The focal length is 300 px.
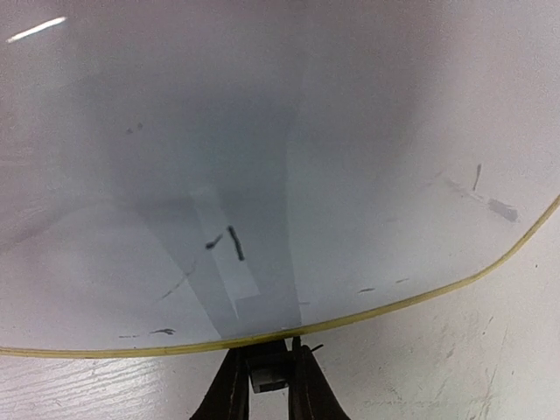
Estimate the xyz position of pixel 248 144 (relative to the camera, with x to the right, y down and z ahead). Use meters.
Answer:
(-0.009, -0.023, 0.112)

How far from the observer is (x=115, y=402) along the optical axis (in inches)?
3.62

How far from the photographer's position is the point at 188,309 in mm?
106

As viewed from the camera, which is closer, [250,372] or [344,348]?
[250,372]

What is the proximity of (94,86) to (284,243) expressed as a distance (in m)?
0.098

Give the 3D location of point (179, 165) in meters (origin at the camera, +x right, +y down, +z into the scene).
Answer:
(-0.035, -0.015, 0.108)

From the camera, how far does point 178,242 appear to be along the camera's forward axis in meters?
0.109

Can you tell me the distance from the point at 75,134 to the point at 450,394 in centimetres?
21.9

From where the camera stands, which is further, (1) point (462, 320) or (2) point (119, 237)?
(1) point (462, 320)

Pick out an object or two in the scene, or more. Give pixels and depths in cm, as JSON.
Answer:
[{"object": "small black clip", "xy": [269, 369], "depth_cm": 7.4}]

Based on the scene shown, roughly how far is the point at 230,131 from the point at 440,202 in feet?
0.341

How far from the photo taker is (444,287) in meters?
0.132

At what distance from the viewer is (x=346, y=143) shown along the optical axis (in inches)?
4.65

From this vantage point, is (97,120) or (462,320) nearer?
(97,120)

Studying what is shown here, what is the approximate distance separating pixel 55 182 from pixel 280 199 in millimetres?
92

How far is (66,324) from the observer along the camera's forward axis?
9.6cm

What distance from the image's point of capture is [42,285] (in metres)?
0.096

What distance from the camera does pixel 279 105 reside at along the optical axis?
11.2 cm
